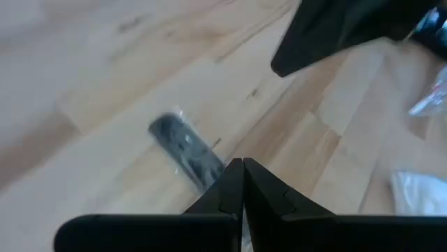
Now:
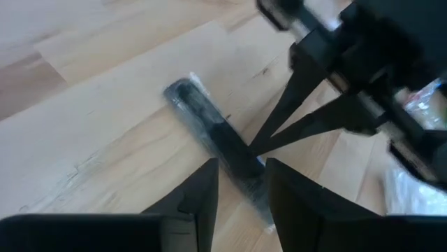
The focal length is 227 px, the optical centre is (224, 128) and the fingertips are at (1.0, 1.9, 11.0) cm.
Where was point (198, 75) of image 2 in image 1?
[182, 109]
